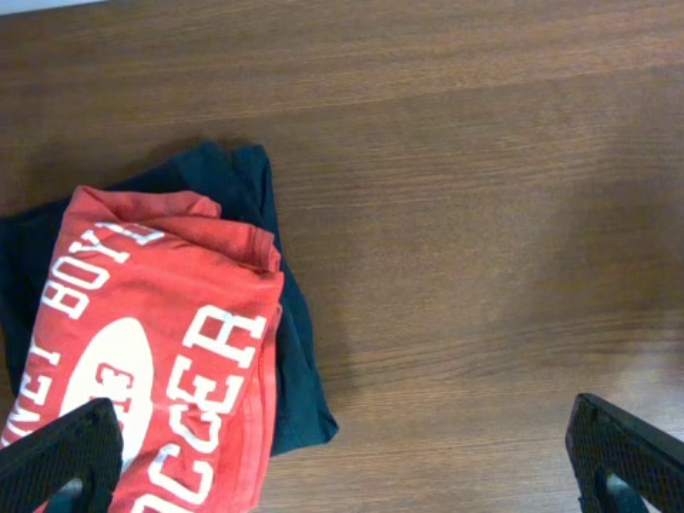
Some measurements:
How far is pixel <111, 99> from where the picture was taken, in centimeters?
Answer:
Depth: 48.0 centimeters.
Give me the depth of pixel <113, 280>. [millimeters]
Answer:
Estimated at 331 millimeters.
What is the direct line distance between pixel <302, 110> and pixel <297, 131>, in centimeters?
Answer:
That's roughly 2.3 centimeters.
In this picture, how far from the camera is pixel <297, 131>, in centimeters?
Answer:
Estimated at 46.1 centimeters.
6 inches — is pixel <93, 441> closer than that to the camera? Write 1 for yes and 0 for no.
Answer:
1
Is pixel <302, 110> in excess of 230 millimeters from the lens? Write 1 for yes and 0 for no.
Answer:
1
